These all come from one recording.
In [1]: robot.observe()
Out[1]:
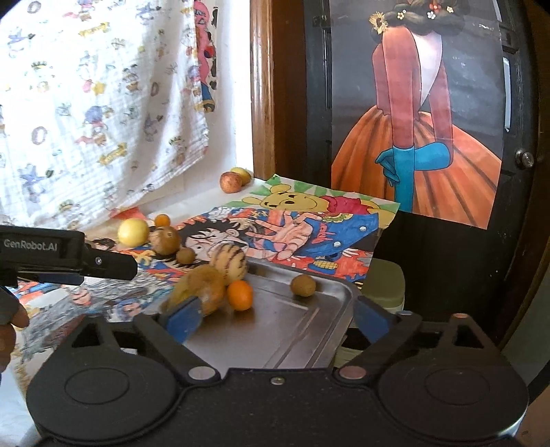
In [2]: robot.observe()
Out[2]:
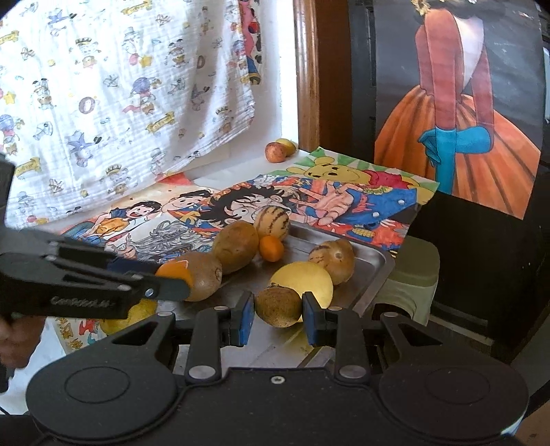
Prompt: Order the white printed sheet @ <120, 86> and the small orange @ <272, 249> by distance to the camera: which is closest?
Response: small orange

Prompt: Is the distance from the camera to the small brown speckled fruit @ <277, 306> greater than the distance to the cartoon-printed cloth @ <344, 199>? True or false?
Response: false

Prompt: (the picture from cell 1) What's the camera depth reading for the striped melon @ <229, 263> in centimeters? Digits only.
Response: 29.8

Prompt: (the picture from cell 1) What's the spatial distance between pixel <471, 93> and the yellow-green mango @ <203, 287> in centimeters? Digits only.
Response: 85.5

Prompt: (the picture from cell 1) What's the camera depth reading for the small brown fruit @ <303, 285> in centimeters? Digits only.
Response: 28.1

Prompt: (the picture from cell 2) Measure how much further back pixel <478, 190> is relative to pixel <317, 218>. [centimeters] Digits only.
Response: 22.1

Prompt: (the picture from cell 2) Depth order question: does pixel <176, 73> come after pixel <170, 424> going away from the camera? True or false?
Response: true

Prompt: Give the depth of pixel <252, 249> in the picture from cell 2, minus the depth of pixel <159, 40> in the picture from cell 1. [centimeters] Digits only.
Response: -11.1

